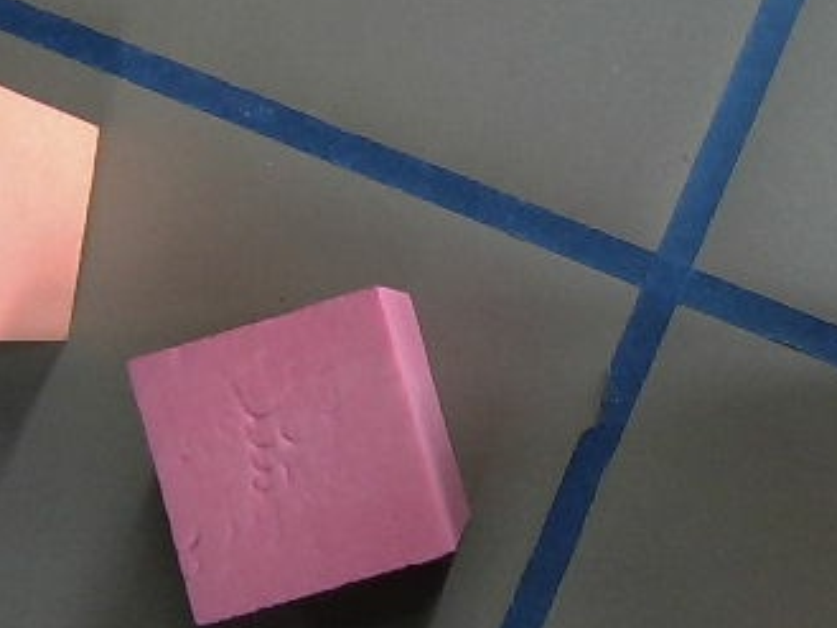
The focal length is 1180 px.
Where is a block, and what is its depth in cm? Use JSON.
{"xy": [298, 438], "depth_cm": 26.2}
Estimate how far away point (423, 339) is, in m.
0.32
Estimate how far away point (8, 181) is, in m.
0.28
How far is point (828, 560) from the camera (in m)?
0.30
